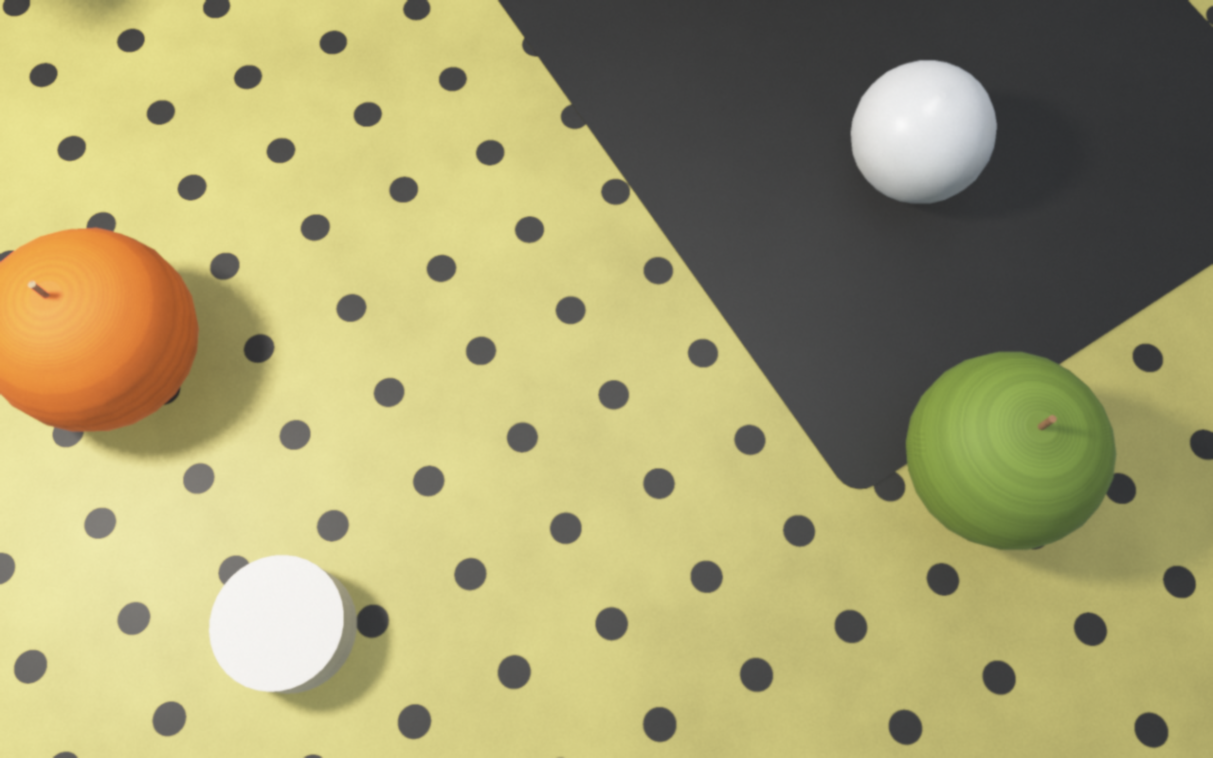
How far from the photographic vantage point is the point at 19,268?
1.301 ft

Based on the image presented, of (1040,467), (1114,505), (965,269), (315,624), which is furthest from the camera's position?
(965,269)

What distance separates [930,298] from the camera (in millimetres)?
466

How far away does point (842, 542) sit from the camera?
43.6 centimetres

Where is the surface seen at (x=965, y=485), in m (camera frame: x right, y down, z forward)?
(0.123, 0.037, 0.387)

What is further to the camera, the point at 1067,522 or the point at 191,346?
the point at 191,346

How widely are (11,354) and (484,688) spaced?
0.205 m

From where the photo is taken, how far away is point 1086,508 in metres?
0.387

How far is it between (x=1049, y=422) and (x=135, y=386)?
318 millimetres

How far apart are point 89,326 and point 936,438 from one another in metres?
0.298

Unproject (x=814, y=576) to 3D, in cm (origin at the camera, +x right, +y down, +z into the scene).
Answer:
(8.0, 7.6, 43.2)

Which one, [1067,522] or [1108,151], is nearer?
[1067,522]

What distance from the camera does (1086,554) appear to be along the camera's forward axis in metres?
0.435

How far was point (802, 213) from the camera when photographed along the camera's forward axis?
47.7cm

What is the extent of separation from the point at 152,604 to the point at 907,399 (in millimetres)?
305

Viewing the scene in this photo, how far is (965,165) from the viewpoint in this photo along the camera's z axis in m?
0.437

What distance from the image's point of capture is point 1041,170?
1.587 ft

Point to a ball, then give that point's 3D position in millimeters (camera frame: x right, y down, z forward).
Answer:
(923, 132), at (121, -94, 430)
